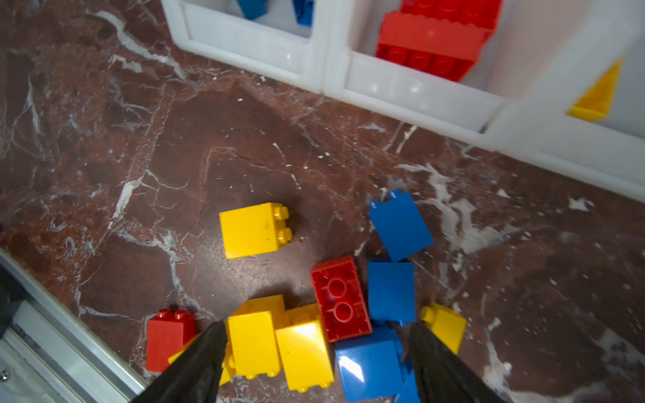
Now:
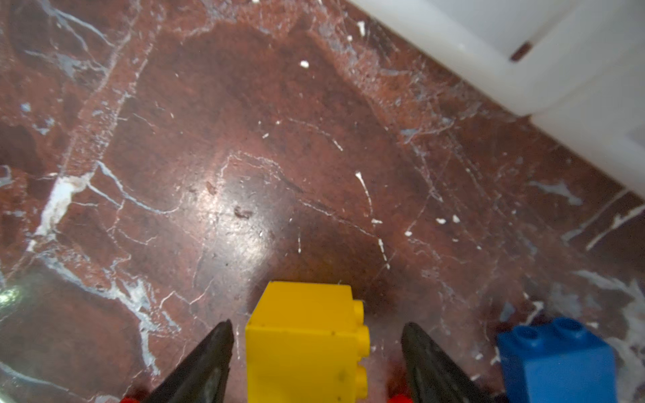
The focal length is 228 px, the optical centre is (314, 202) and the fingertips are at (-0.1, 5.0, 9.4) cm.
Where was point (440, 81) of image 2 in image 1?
[303, 92]
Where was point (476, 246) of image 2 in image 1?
[341, 165]
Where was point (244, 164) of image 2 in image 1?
[218, 152]
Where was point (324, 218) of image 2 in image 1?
[261, 170]
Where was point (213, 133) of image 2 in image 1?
[201, 141]
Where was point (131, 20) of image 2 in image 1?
[160, 100]
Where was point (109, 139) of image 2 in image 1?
[151, 156]
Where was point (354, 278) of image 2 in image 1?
[283, 199]
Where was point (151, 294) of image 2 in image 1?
[175, 237]
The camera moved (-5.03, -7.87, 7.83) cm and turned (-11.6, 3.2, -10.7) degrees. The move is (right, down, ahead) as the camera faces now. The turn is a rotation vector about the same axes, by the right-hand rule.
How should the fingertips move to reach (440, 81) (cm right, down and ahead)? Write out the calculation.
Match in image 1: (303, 92)
Lens distortion: small
With the camera's turn undone = (303, 92) rotated by (11.6, -3.2, 10.7) degrees = (316, 26)
Shift in x = 316 - 440 = -124 px
Pixels from centre = 316 - 314 = 2 px
Depth = (focal length * move right - pixels from centre * move ahead) / shift = (228 * (-5.03) - 2 * 7.83) / (-124) = (-1146.84 - 15.66) / (-124) = -1162.5 / (-124) = 9.4 cm
Right of the camera ≈ 5.2 cm
Down from the camera ≈ -4.7 cm
From the fingertips = (right, down, depth) - fingertips = (5.2, -4.7, 9.4) - (-0.1, 5.0, 9.4) = (5.3, -9.7, 0.0) cm
Would the fingertips close on that exact spot? no
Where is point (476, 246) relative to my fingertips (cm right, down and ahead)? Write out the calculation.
Match in image 1: (341, 165)
Lens distortion: small
With the camera's turn undone = (341, 165) rotated by (11.6, -3.2, 10.7) degrees = (340, 121)
Shift in x = 340 - 476 = -136 px
Pixels from centre = 340 - 314 = 26 px
Depth = (focal length * move right - pixels from centre * move ahead) / shift = (228 * (-5.03) - 26 * 7.83) / (-136) = (-1146.84 - 203.58) / (-136) = -1350.42 / (-136) = 9.9 cm
Right of the camera = (x - centre x) * depth / focal length = (476 - 314) * 9.9 / 228 = 7.0 cm
Down from the camera = (y - centre y) * depth / focal length = (246 - 202) * 9.9 / 228 = 1.9 cm
From the fingertips = (right, down, depth) - fingertips = (7.0, 1.9, 9.9) - (-0.1, 5.0, 9.4) = (7.1, -3.1, 0.5) cm
Would the fingertips close on that exact spot? no
